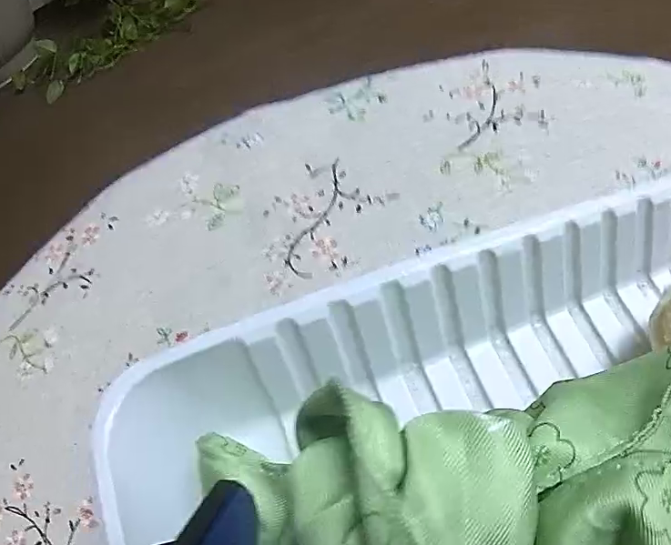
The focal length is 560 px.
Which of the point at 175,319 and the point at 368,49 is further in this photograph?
the point at 368,49

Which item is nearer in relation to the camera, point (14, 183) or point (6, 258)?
point (6, 258)

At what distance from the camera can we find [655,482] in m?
0.07

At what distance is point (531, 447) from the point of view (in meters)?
0.09

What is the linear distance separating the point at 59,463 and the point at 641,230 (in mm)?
212

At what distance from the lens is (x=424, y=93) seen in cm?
24.5

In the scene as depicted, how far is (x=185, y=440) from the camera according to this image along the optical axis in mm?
157

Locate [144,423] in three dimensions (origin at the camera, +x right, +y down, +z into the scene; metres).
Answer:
(-0.055, 0.041, 0.149)

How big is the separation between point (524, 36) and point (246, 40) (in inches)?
23.36

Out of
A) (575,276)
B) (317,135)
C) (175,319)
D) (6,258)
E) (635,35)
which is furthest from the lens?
(635,35)

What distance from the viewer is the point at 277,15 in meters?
1.22

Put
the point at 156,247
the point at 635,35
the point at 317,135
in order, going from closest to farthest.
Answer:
the point at 156,247 → the point at 317,135 → the point at 635,35

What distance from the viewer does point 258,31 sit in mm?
1187

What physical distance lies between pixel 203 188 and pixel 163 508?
13.2cm

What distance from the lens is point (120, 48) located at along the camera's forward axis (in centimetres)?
124.9

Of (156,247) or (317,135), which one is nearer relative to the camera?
(156,247)

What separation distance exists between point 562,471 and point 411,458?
28mm

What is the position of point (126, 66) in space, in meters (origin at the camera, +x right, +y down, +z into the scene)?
(-0.508, -0.490, 1.210)

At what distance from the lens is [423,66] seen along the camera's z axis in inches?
10.16

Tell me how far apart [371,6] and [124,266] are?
3.766 feet

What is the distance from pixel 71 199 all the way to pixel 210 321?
926mm

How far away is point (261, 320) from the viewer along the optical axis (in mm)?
154

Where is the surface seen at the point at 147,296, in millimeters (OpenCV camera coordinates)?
(-71, 7, 203)
